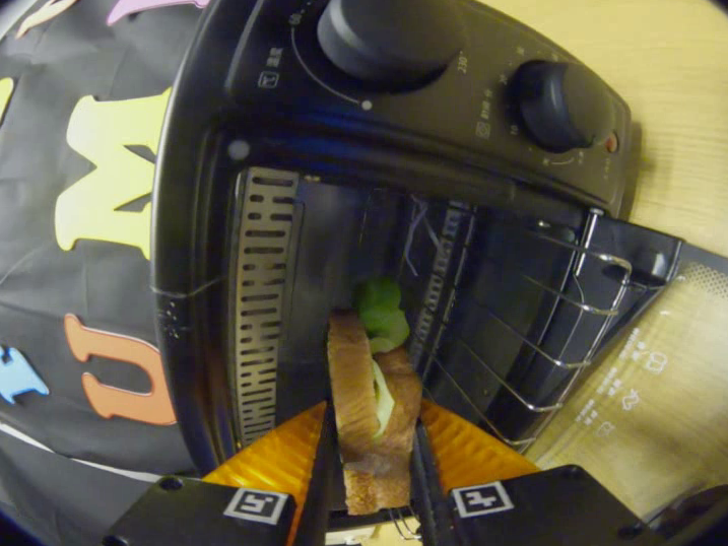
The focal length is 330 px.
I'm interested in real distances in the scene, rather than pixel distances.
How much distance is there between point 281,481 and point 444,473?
5.0cm

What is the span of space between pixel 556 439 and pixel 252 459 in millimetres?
161

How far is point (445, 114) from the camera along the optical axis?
0.076 meters

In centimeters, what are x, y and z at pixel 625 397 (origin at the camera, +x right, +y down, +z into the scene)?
(12.9, 7.1, 10.9)

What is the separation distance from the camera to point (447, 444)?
9.9 cm

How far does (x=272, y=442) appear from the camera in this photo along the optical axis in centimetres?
10.2

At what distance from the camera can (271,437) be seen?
4.15 inches

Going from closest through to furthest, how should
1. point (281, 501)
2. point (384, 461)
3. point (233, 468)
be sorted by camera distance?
point (281, 501), point (233, 468), point (384, 461)

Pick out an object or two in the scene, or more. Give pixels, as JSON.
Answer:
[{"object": "black toaster oven", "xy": [409, 146]}, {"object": "wire rack", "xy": [531, 339]}, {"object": "sandwich", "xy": [374, 399]}]

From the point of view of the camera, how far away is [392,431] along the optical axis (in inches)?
4.29

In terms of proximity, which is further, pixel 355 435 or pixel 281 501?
pixel 355 435

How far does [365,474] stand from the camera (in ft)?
0.346

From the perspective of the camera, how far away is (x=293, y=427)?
11.5cm

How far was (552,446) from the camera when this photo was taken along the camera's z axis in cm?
13.8

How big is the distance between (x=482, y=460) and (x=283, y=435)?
0.073 meters

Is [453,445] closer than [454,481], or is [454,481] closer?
[454,481]

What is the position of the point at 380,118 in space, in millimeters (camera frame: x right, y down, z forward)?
(4, -44, 73)

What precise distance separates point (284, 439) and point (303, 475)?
1.00 inches
